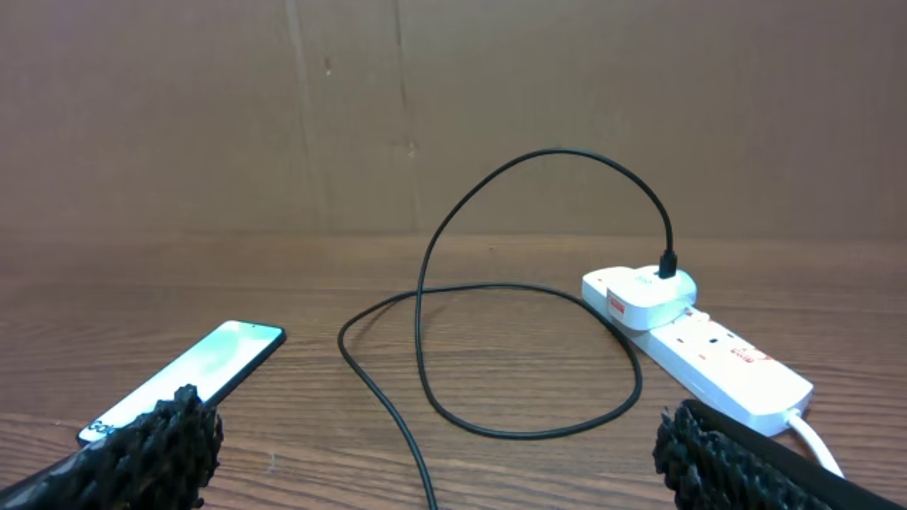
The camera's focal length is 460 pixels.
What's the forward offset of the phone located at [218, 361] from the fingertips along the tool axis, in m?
about 0.254 metres
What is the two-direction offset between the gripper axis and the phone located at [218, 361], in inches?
left by 8.1 inches and down by 7.2 inches
